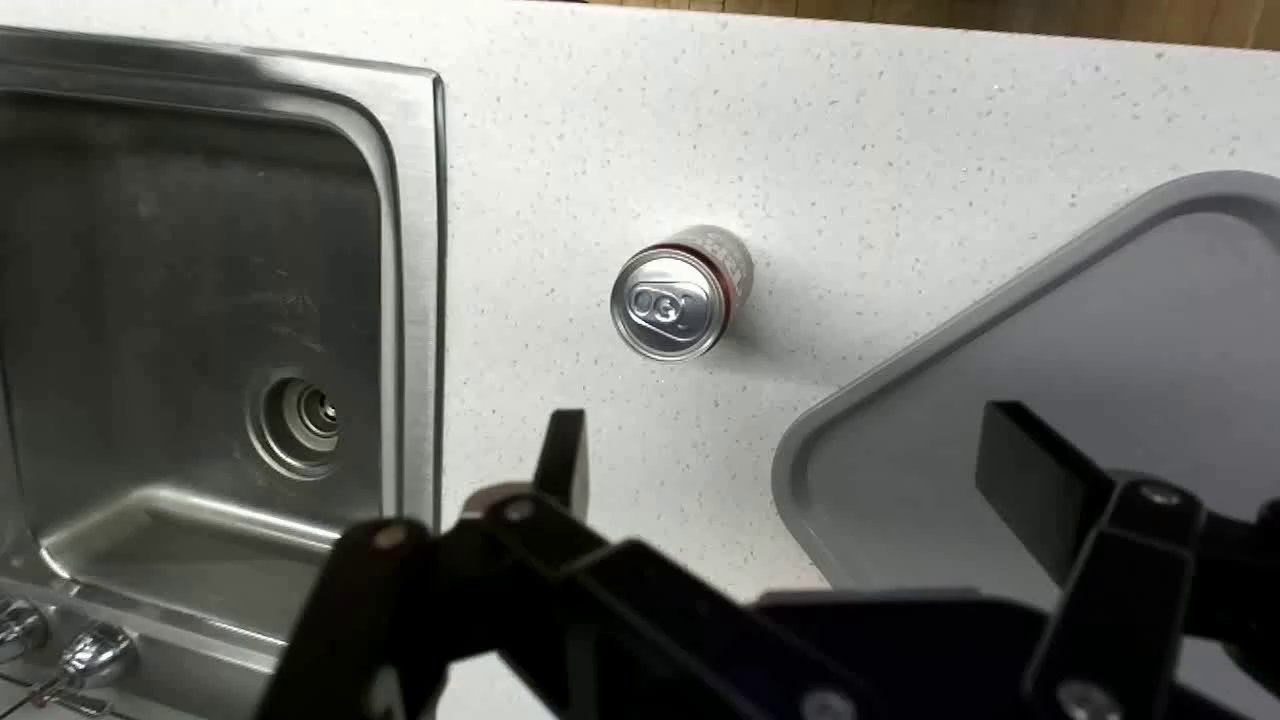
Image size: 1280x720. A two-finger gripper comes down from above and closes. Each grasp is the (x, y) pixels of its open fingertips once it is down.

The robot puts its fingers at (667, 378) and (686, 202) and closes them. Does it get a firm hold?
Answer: Yes

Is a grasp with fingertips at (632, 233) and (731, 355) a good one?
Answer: Yes

